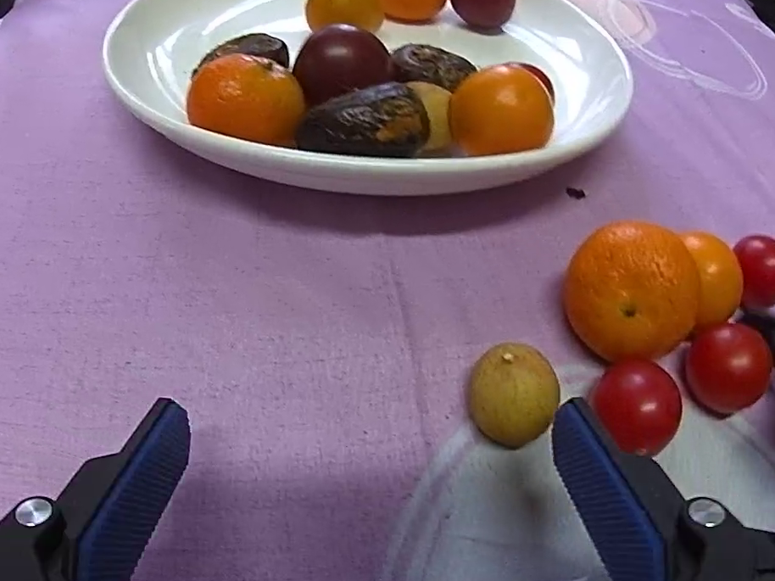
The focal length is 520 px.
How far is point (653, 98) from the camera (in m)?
0.266
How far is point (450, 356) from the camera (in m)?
0.152
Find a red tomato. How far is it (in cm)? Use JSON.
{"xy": [638, 401], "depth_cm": 12.1}
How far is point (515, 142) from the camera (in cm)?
16.6
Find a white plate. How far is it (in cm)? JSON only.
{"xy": [209, 3], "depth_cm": 26.6}
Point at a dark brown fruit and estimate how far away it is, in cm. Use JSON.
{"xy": [383, 122], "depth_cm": 14.7}
